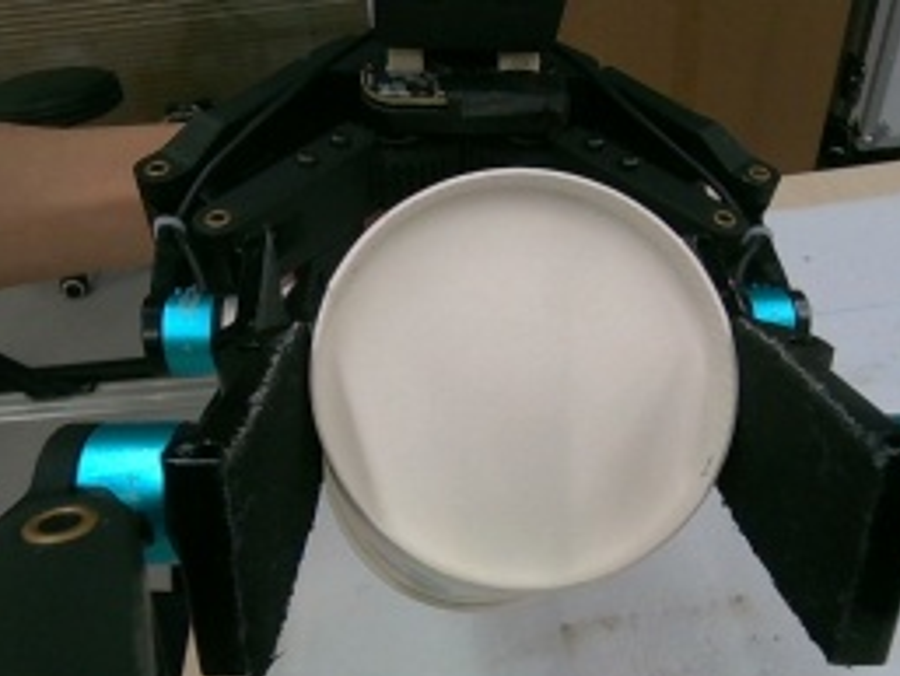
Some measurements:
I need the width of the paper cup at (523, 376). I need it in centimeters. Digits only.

5

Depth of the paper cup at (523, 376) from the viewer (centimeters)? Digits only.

10

